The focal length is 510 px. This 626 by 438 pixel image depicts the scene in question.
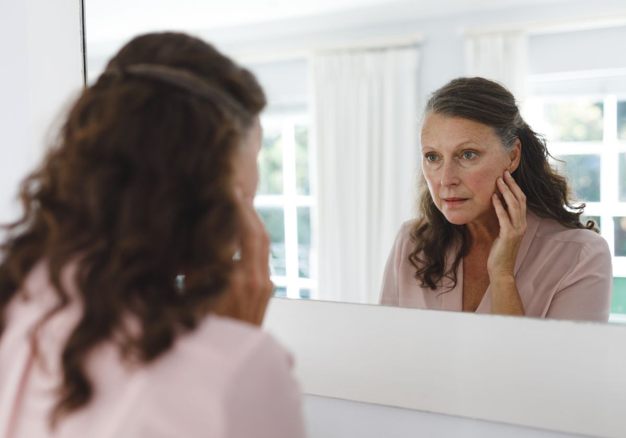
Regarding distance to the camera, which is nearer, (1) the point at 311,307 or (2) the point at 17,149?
(1) the point at 311,307

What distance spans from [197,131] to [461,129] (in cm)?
42

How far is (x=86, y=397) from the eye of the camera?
14.9 inches

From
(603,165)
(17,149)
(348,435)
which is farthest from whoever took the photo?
(17,149)

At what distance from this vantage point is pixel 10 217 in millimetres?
1024

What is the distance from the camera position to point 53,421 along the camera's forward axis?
0.38 metres

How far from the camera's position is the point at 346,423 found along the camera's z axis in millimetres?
780

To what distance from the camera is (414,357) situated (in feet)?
2.41

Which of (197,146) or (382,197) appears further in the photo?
(382,197)

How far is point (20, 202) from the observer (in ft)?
1.63

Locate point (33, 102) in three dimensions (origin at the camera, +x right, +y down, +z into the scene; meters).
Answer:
(-0.53, -0.22, 0.97)

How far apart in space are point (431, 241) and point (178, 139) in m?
0.47

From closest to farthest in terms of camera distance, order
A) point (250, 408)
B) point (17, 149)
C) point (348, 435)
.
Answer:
point (250, 408) < point (348, 435) < point (17, 149)

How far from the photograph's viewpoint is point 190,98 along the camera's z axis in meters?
0.41

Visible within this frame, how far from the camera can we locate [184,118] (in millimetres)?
405

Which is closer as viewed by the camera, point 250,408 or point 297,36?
point 250,408

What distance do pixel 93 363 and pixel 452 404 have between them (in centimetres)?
50

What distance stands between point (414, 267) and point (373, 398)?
8.0 inches

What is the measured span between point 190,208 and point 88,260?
83 mm

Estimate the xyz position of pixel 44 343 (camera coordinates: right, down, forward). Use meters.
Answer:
(-0.21, 0.10, 0.41)

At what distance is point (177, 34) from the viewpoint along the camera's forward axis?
48 centimetres

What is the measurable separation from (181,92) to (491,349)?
524mm

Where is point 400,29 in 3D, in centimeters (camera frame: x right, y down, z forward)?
(12, -26, 72)
